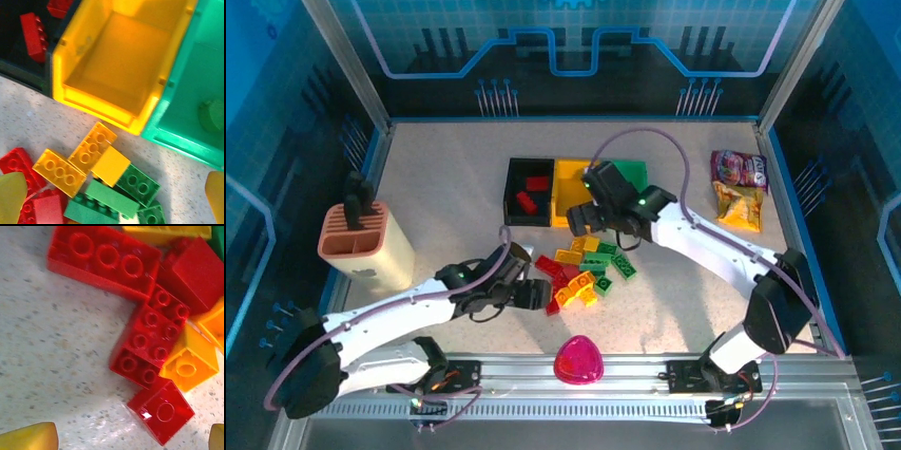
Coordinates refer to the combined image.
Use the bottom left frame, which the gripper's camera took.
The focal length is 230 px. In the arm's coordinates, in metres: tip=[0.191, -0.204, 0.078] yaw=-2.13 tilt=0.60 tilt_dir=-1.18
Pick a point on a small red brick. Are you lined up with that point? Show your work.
Small red brick: at (161, 412)
Spot straight below the gripper: (97, 402)
Offset right in the image ≈ 0.037 m
Offset up in the image ≈ -0.004 m
Image right, in the arm's axes = (cos(yaw), sin(yaw)) = (cos(-2.13), sin(-2.13)) = (-0.531, -0.848)
Image up, in the arm's axes = (-sin(yaw), cos(yaw)) = (0.848, -0.531)
Move = offset right · image right + offset up · image up = 0.037 · (-0.531, -0.848) + (-0.004) · (0.848, -0.531) = (-0.023, -0.029) m
Goal = tip + move = (0.191, -0.204) + (-0.023, -0.029) = (0.168, -0.233) m
Distance to move = √((-0.023)² + (-0.029)²) = 0.037 m
Lined up (within 0.02 m)? 0.037 ≥ 0.02, so no
